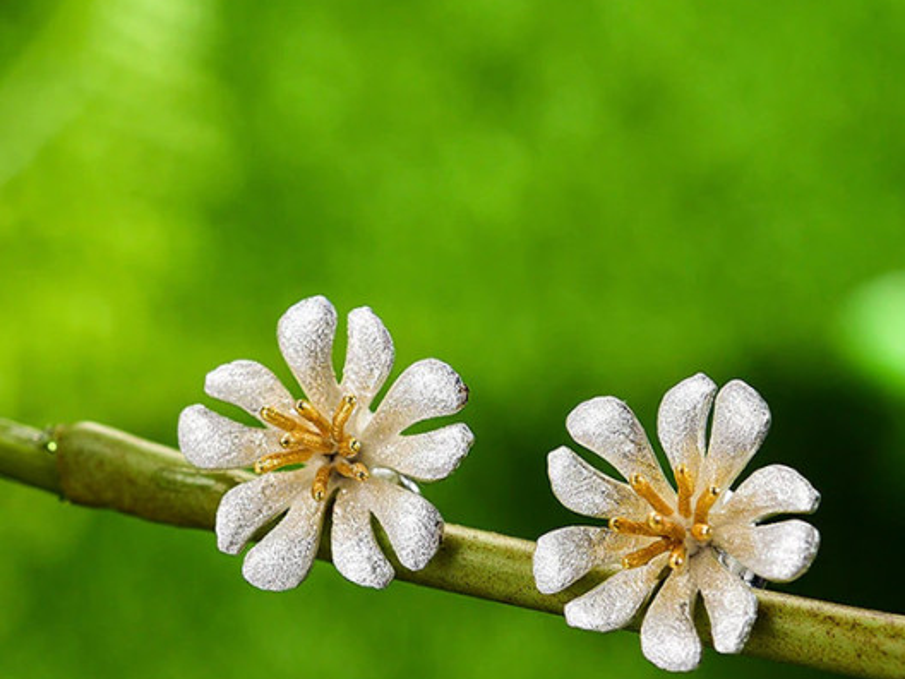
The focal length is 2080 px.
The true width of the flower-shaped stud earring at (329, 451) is 14 millimeters.
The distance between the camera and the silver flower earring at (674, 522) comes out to 104 millimeters.
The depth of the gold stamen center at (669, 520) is 104 millimeters.
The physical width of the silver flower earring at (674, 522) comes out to 14 millimeters.
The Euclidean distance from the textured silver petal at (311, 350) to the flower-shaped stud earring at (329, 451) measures 5 millimeters.
